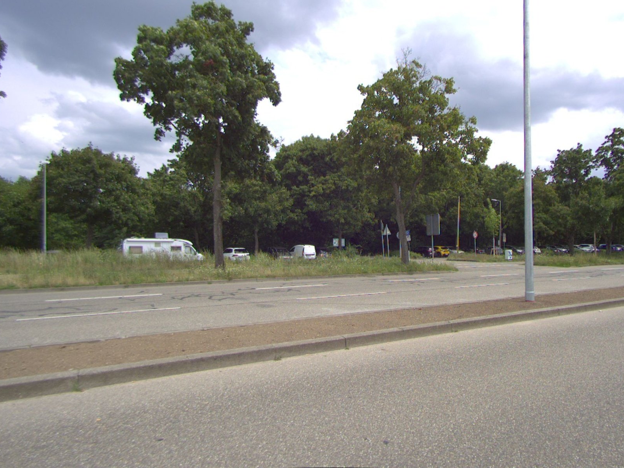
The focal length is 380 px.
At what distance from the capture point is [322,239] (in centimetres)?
4906

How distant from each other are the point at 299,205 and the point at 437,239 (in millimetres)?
26684

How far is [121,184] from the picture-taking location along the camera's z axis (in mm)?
37222

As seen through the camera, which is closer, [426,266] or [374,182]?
[426,266]

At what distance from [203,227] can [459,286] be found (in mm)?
35967

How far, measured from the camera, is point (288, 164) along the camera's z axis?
140 feet

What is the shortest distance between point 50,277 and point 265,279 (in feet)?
24.8

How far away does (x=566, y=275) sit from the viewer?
622 inches

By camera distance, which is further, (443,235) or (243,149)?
(443,235)

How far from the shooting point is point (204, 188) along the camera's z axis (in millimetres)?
41526

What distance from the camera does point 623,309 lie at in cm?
747

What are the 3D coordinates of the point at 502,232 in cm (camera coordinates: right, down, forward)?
(3007, -23, 5883)

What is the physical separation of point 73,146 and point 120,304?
26839mm

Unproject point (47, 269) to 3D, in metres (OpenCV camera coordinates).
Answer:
(-9.69, 1.26, 14.74)

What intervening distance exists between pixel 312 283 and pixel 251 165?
999 centimetres

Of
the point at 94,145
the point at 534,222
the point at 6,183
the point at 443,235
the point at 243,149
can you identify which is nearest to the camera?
the point at 243,149

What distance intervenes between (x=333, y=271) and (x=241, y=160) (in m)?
7.03

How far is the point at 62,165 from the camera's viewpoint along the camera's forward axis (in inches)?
1191

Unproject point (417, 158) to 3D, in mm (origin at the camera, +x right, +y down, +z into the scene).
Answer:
(6875, -4666, 24514)

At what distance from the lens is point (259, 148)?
20.8m

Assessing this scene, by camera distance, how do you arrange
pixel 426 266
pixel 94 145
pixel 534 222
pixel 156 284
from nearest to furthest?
pixel 156 284, pixel 426 266, pixel 94 145, pixel 534 222

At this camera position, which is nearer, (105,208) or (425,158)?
(425,158)

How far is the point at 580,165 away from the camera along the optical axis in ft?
159
